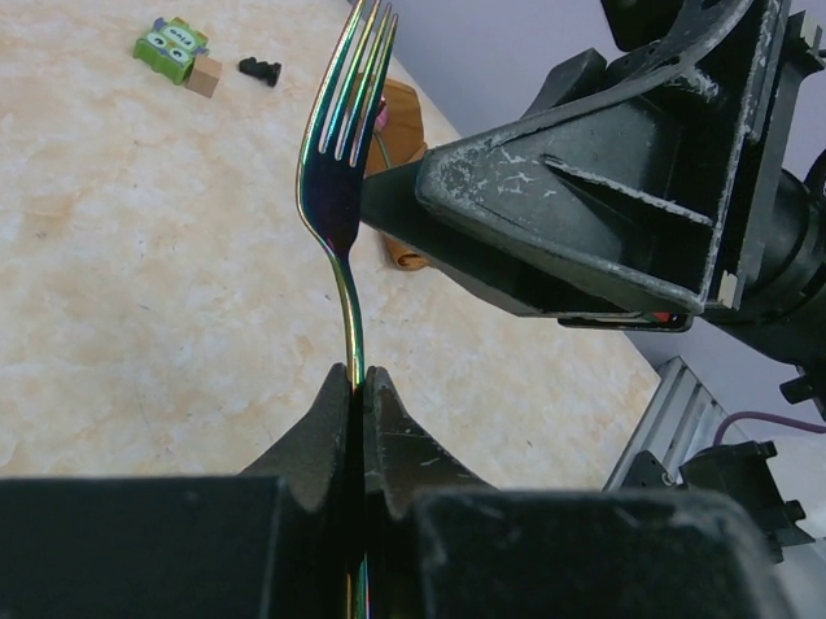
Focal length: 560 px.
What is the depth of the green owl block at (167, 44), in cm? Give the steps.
True size ≈ 4.7 cm
Edges: (149, 32), (193, 61)
Apparent size = √((193 − 149)² + (61 − 32)²) = 53 px
Distance from the camera = focal length × true size / apparent size = 560 × 4.7 / 53 = 49.7 cm
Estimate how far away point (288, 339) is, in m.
0.448
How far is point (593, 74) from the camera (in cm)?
20.1
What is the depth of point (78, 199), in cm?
41.4
